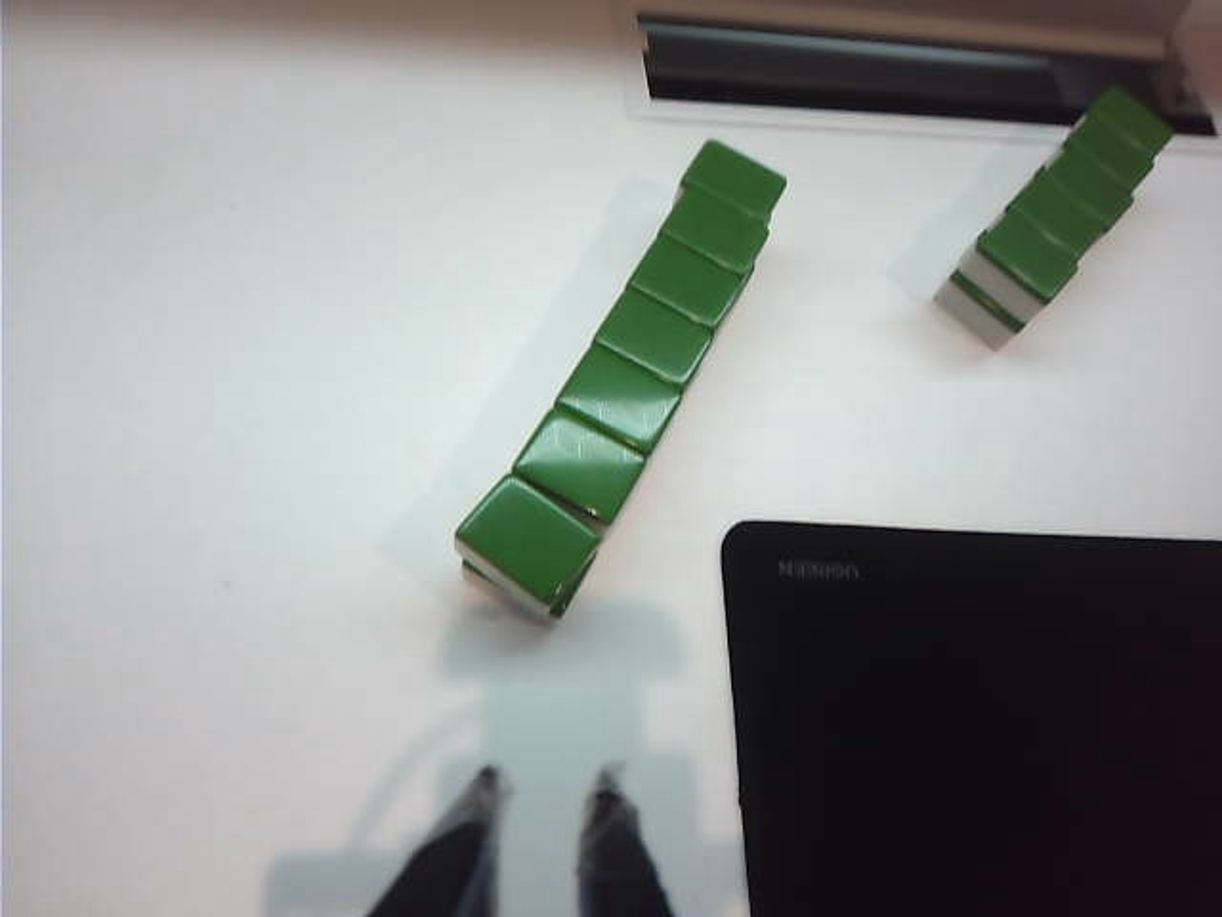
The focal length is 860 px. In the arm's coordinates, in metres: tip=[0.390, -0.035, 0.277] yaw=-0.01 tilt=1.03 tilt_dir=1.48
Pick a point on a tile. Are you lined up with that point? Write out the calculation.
Tile: at (575, 463)
Spot straight below the gripper: (491, 907)
Offset right in the image ~ 0.015 m
Offset up in the image ~ 0.147 m
Image right, in the arm's axes = (cos(yaw), sin(yaw)) = (cos(-0.01), sin(-0.01)) = (1.000, -0.010)
Image up, in the arm's axes = (-sin(yaw), cos(yaw)) = (0.010, 1.000)
Move = offset right * image right + offset up * image up = 0.015 * (1.000, -0.010) + 0.147 * (0.010, 1.000) = (0.016, 0.147) m
Goal = tip + move = (0.390, -0.035) + (0.016, 0.147) = (0.406, 0.112) m
Length of the move = sqrt(0.016**2 + 0.147**2) = 0.148 m
Lined up (within 0.02 m)? 0.148 >= 0.02, so no
